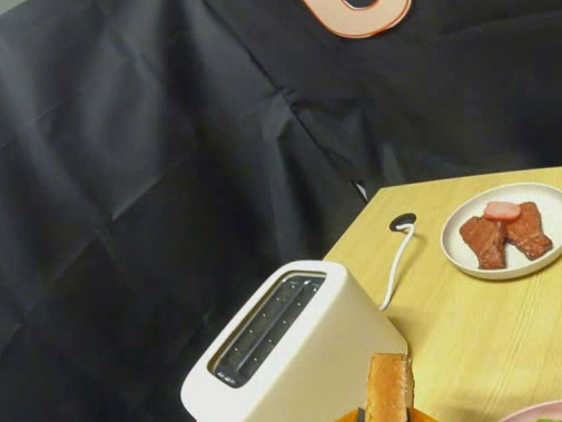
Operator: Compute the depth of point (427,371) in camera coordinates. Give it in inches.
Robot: 13.5in
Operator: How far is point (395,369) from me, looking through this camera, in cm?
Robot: 13.4cm
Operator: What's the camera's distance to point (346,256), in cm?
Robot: 68.5cm
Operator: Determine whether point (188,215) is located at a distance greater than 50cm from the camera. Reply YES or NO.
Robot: YES
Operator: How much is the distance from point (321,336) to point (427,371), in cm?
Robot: 15.8cm
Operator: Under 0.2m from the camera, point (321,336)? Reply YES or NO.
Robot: NO
